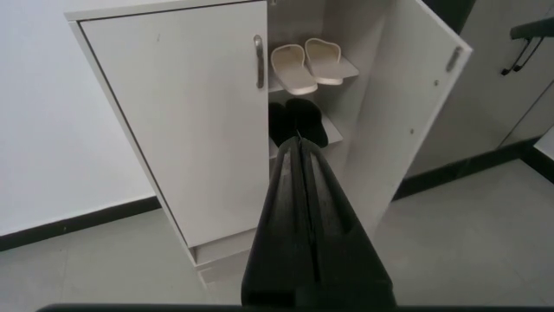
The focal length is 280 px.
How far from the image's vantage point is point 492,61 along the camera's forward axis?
28.17 inches

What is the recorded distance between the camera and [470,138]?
100.1cm

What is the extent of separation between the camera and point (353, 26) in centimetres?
63.5

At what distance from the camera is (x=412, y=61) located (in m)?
0.520

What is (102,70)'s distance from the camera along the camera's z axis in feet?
1.265

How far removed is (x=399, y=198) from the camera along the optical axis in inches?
43.86

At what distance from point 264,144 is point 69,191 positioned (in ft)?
2.231

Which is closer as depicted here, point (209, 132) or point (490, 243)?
point (209, 132)

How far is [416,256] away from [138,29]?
103.7cm

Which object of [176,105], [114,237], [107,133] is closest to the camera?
[176,105]

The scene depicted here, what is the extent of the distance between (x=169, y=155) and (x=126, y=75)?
0.569ft

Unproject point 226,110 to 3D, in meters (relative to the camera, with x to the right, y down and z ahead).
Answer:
(-0.088, -0.089, 0.514)

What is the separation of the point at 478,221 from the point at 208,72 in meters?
1.152

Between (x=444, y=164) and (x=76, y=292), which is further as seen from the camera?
(x=444, y=164)

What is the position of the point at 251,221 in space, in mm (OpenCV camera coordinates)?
(-68, 180, 828)

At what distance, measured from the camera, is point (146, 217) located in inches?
40.40

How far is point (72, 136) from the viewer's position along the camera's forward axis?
753 mm

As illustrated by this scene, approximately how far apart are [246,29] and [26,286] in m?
1.033

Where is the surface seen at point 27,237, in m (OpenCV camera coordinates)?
(-0.821, 0.260, 0.939)

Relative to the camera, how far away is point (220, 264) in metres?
0.931

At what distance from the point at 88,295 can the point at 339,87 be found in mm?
958

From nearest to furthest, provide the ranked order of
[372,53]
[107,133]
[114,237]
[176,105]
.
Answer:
[176,105] < [372,53] < [107,133] < [114,237]

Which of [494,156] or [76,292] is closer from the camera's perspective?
[76,292]
